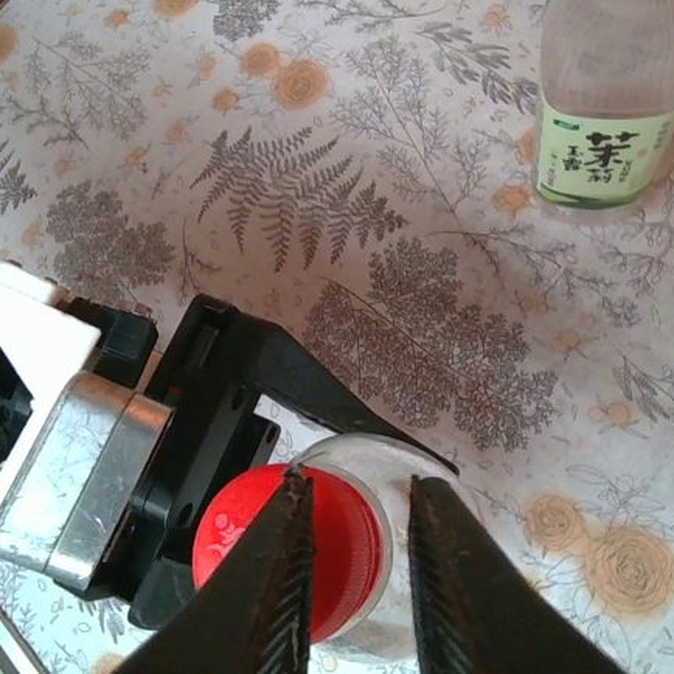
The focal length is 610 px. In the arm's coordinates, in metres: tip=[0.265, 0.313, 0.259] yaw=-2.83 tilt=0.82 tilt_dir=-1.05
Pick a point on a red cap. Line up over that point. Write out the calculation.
Red cap: pixel (222, 524)
Where the gripper would land: (376, 509)
Error right in the picture ~ -0.027 m
Error up in the picture ~ -0.002 m
Picture right, in the arm's axes = (cos(yaw), sin(yaw)) = (cos(-2.83), sin(-2.83)) = (-0.952, -0.307)
Picture up, in the arm's axes = (-sin(yaw), cos(yaw)) = (0.307, -0.952)
Move = error right * picture right + error up * picture up = -0.027 * (-0.952, -0.307) + (-0.002) * (0.307, -0.952) = (0.025, 0.010) m
New position = tip + move = (0.265, 0.313) + (0.025, 0.010) = (0.290, 0.323) m
Length of the move = sqrt(0.025**2 + 0.010**2) = 0.027 m
Lined up before the move (within 0.02 m)? 0.027 >= 0.02, so no
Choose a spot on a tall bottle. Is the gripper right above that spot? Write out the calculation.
Tall bottle: pixel (621, 84)
Where the gripper would land: (376, 509)
Error right in the picture ~ 0.079 m
Error up in the picture ~ 0.151 m
Picture right, in the arm's axes = (cos(yaw), sin(yaw)) = (cos(-2.83), sin(-2.83)) = (-0.952, -0.307)
Picture up, in the arm's axes = (-sin(yaw), cos(yaw)) = (0.307, -0.952)
Move = error right * picture right + error up * picture up = 0.079 * (-0.952, -0.307) + 0.151 * (0.307, -0.952) = (-0.029, -0.168) m
New position = tip + move = (0.265, 0.313) + (-0.029, -0.168) = (0.236, 0.145) m
Length of the move = sqrt((-0.029)**2 + (-0.168)**2) = 0.170 m
Lined up (within 0.02 m)? 0.170 >= 0.02, so no
